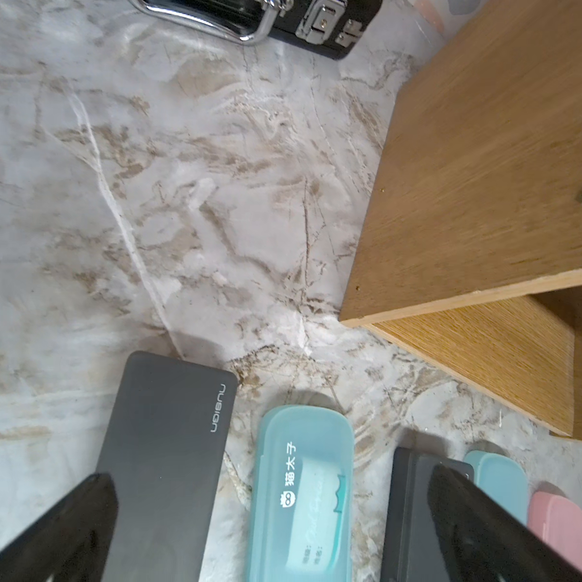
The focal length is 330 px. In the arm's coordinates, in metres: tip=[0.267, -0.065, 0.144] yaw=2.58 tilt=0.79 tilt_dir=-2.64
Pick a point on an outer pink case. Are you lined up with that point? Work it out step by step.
Outer pink case: at (557, 522)
Where the gripper would land if lowered vertically: (191, 431)
Error right in the image ≈ 0.372 m
Error up in the image ≈ -0.107 m
Image right, in the arm's axes = (cos(yaw), sin(yaw)) = (cos(2.58), sin(2.58)) = (-0.846, 0.533)
Image up, in the arm's axes = (-sin(yaw), cos(yaw)) = (-0.533, -0.846)
Move = error right * image right + error up * image up = 0.372 * (-0.846, 0.533) + (-0.107) * (-0.533, -0.846) = (-0.258, 0.289) m
Target = tip + move = (0.267, -0.065) + (-0.258, 0.289) = (0.009, 0.224) m
Length of the move = sqrt((-0.258)^2 + 0.289^2) = 0.387 m
Lined up (within 0.02 m)? 0.387 >= 0.02, so no
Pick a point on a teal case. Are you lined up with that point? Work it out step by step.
Teal case: at (302, 486)
Where the gripper would land if lowered vertically: (191, 431)
Error right in the image ≈ 0.079 m
Error up in the image ≈ -0.040 m
Image right, in the arm's axes = (cos(yaw), sin(yaw)) = (cos(2.58), sin(2.58)) = (-0.846, 0.533)
Image up, in the arm's axes = (-sin(yaw), cos(yaw)) = (-0.533, -0.846)
Move = error right * image right + error up * image up = 0.079 * (-0.846, 0.533) + (-0.040) * (-0.533, -0.846) = (-0.046, 0.076) m
Target = tip + move = (0.267, -0.065) + (-0.046, 0.076) = (0.221, 0.011) m
Length of the move = sqrt((-0.046)^2 + 0.076^2) = 0.089 m
Lined up (within 0.02 m)? 0.089 >= 0.02, so no
